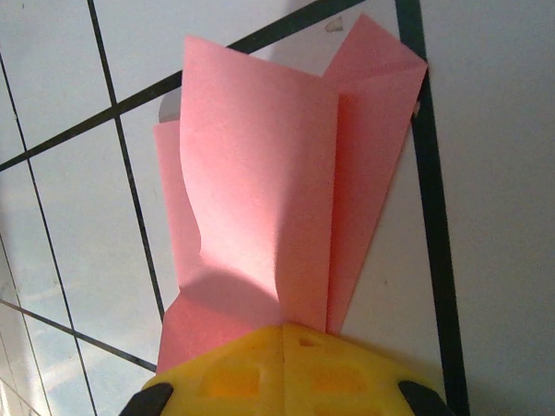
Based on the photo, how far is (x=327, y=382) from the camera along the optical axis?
7.1 cm

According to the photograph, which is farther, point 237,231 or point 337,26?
point 237,231

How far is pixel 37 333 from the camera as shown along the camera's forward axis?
0.251 m

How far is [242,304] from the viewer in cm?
10.0

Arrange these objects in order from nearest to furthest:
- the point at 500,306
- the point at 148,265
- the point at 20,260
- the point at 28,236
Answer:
the point at 500,306
the point at 148,265
the point at 28,236
the point at 20,260

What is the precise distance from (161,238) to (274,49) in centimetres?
7.3

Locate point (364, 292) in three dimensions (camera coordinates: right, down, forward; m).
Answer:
(0.018, 0.018, 0.077)

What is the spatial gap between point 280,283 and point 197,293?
3.9 cm

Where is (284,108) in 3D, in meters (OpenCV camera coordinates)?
(0.001, -0.020, 0.073)

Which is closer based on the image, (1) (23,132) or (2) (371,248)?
(2) (371,248)

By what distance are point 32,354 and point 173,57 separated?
0.280m

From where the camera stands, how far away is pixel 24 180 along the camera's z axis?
19.9 centimetres

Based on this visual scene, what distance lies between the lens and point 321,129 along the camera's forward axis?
0.071 m

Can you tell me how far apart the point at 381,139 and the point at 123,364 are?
0.159m

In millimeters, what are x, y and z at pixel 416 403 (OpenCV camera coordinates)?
(22, 31, 57)

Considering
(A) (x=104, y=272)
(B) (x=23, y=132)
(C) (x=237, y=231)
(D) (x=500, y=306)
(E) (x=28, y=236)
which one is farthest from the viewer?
(E) (x=28, y=236)

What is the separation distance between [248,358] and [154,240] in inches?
2.63

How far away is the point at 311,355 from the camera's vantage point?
0.239ft

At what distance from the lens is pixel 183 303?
0.119m

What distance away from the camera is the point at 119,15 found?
0.111 metres

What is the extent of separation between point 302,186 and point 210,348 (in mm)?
63

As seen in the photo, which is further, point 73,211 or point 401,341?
point 73,211

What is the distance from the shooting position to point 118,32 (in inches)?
4.43
